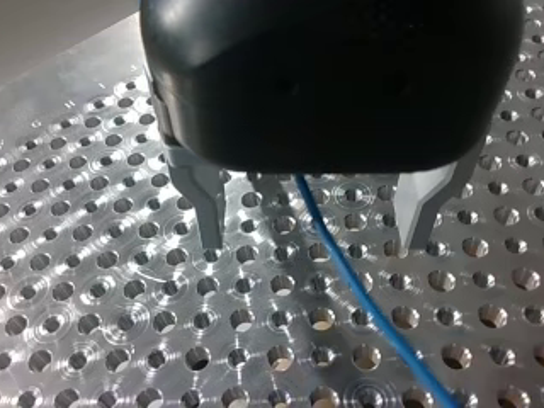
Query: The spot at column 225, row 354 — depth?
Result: Approx. 6.9 inches.
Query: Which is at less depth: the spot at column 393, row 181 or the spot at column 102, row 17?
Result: The spot at column 393, row 181.
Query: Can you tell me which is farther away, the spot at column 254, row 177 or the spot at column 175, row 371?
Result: The spot at column 254, row 177.
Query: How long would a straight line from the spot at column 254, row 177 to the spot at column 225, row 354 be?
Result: Approx. 3.2 inches.
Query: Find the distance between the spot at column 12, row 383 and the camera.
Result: Approx. 7.0 inches.
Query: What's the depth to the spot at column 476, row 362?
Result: Approx. 6.4 inches.
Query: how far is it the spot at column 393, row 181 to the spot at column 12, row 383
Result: Approx. 6.4 inches.
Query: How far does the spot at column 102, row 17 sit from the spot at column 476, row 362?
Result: Approx. 11.8 inches.
